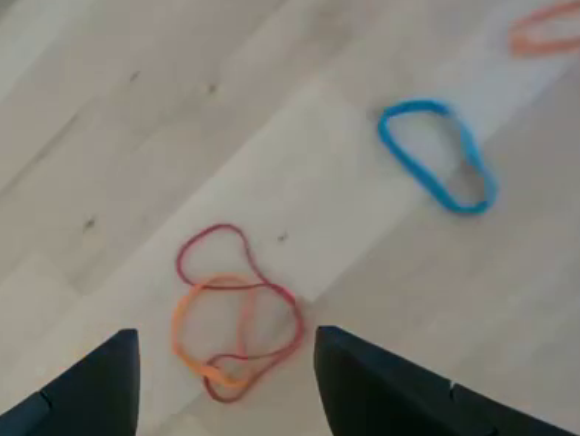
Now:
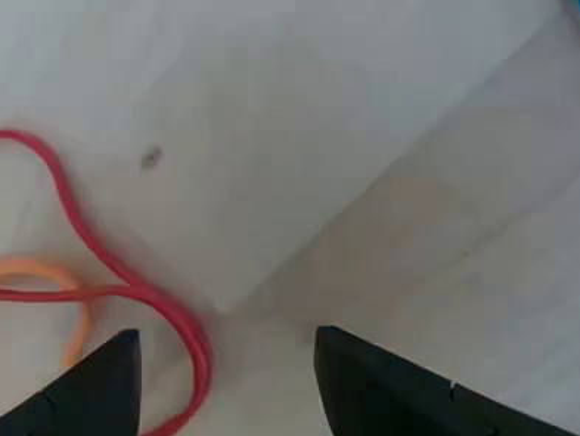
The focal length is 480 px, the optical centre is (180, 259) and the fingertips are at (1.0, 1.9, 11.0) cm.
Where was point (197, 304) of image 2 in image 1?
[297, 296]
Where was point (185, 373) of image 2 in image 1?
[292, 326]
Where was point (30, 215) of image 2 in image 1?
[231, 256]
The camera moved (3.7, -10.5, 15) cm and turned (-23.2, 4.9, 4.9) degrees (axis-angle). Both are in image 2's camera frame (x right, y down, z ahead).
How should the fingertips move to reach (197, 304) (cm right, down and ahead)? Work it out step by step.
Same point in image 1: (297, 296)
Lens distortion: small
Corrected for the turn = (297, 296) rotated by (23.2, -4.9, -4.9) degrees = (253, 88)
Shift in y = 88 - 304 = -216 px
Pixels from centre = 88 - 259 = -171 px
Depth = (focal length * move down - pixels from centre * move ahead) / shift = (480 * (-10.5) - (-171) * 15) / (-216) = (-5040 - (-2565)) / (-216) = -2475 / (-216) = 11.5 cm
Right of the camera = (x - centre x) * depth / focal length = (197 - 180) * 11.5 / 480 = 0.4 cm
Down from the camera = (y - centre y) * depth / focal length = (304 - 259) * 11.5 / 480 = 1.1 cm
From the fingertips = (right, down, depth) - fingertips = (0.4, 1.1, 11.5) - (1.0, 1.9, 11.0) = (-0.6, -0.8, 0.5) cm
Between the fingers? maybe
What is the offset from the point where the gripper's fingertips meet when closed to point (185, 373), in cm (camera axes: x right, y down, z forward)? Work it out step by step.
Same point in image 1: (292, 326)
Lens distortion: small
Corrected for the turn = (292, 326) rotated by (23.2, -4.9, -4.9) degrees = (249, 120)
Shift in y = 120 - 373 = -253 px
Pixels from centre = 120 - 259 = -139 px
Depth = (focal length * move down - pixels from centre * move ahead) / shift = (480 * (-10.5) - (-139) * 15) / (-253) = (-5040 - (-2085)) / (-253) = -2955 / (-253) = 11.7 cm
Right of the camera = (x - centre x) * depth / focal length = (185 - 180) * 11.7 / 480 = 0.1 cm
Down from the camera = (y - centre y) * depth / focal length = (373 - 259) * 11.7 / 480 = 2.8 cm
From the fingertips = (right, down, depth) - fingertips = (0.1, 2.8, 11.7) - (1.0, 1.9, 11.0) = (-0.9, 0.9, 0.7) cm
Between the fingers? maybe
